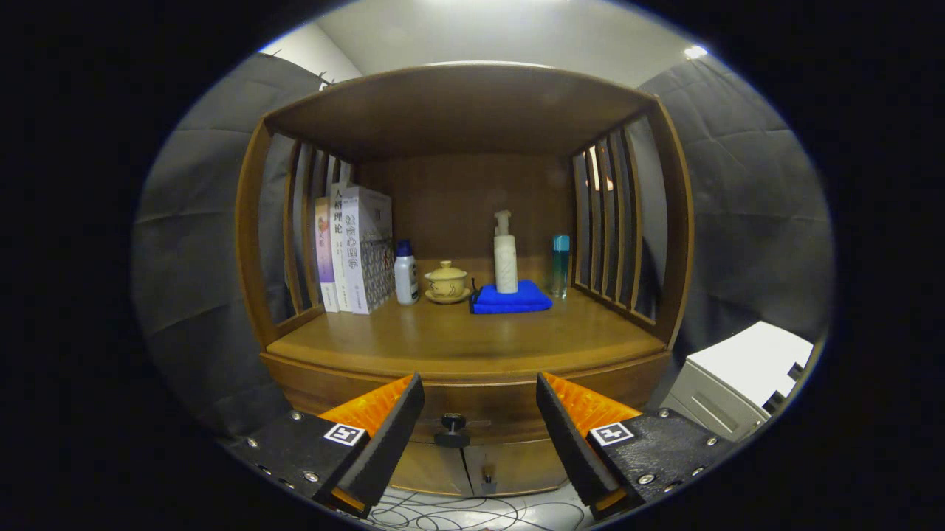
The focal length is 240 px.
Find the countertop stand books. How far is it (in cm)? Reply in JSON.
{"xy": [355, 251], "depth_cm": 35.9}
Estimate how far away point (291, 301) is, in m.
0.297
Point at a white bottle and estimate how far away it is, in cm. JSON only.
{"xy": [405, 275], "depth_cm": 42.0}
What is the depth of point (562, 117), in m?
0.284
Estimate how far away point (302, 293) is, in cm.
32.8
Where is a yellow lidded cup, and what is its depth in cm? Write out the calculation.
Position in the image: (446, 282)
Edge pixels: (427, 284), (468, 280)
Span in pixels = sqrt((468 - 427)^2 + (284 - 280)^2) = 41 px
True span: about 7.4 cm
Depth = focal length * true span / span in pixels = 240 * 7.4 / 41 = 43.3 cm
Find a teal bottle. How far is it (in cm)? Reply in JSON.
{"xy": [561, 265], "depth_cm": 45.9}
